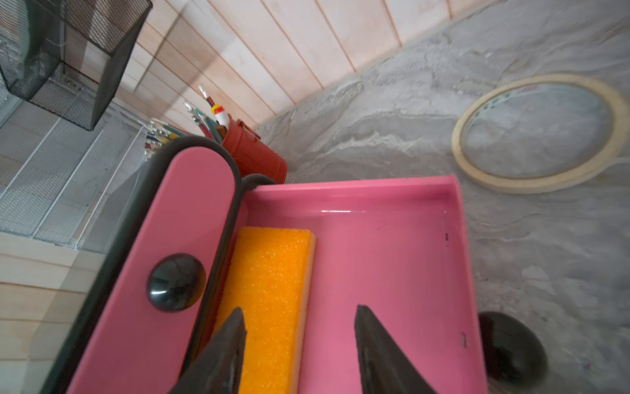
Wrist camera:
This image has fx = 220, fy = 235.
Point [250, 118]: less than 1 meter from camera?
yep

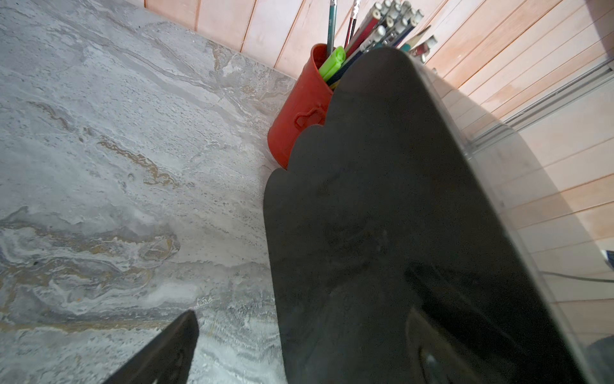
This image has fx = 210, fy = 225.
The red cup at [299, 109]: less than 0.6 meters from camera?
yep

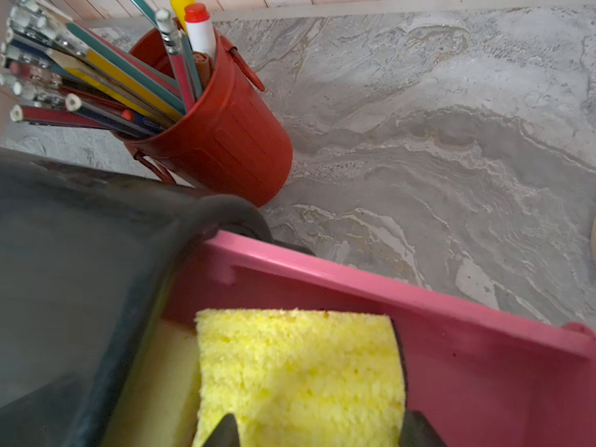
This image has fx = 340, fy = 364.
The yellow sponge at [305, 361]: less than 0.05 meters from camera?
nope

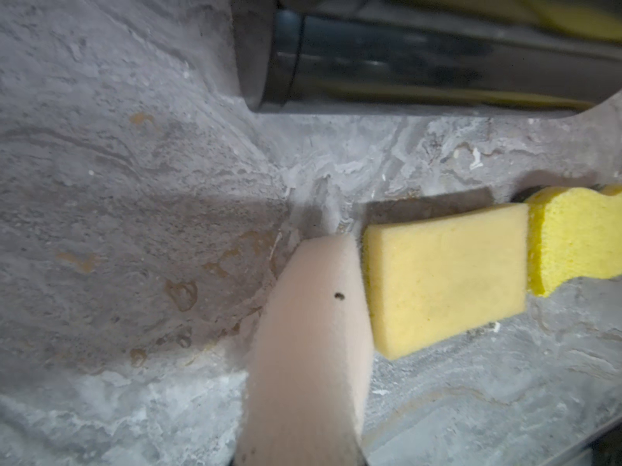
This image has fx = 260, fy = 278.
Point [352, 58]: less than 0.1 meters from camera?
yep

